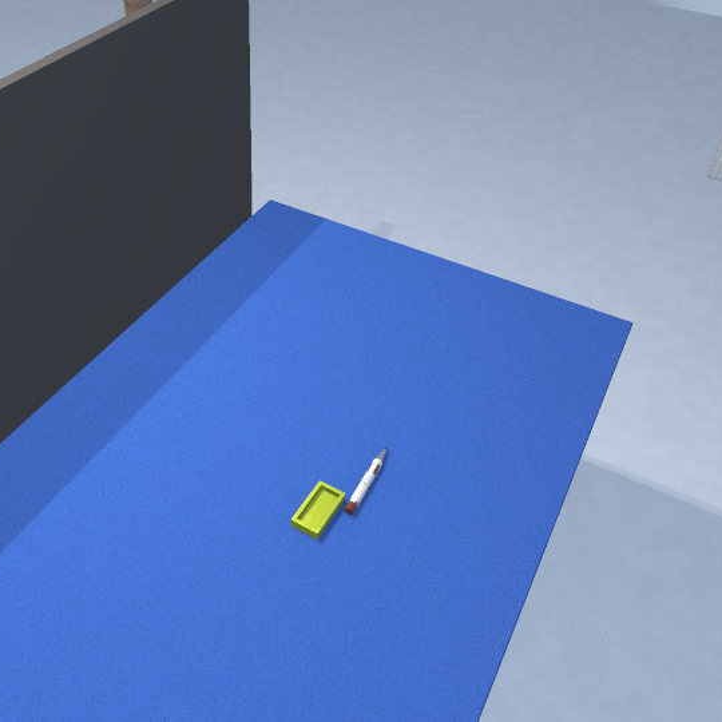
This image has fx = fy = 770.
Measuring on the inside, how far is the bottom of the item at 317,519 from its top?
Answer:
0.3 inches.
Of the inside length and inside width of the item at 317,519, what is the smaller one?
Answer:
1.2 inches.
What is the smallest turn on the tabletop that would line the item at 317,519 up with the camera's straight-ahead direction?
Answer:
23°.
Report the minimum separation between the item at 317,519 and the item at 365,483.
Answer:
0.3 inches.
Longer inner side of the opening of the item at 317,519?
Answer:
2.6 inches.
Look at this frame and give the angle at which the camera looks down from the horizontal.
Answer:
44°.
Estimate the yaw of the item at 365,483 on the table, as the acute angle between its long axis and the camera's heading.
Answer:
20°.
